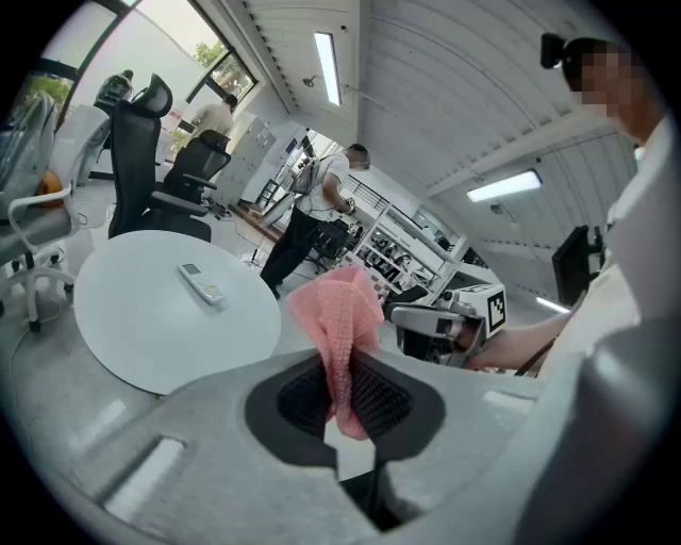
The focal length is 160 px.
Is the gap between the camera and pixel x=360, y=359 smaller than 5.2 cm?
No.
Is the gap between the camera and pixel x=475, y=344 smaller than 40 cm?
Yes.
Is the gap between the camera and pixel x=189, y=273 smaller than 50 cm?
Yes.
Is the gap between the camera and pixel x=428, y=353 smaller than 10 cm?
No.
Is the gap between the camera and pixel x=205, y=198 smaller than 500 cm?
Yes.
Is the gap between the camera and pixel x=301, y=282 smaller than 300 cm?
Yes.
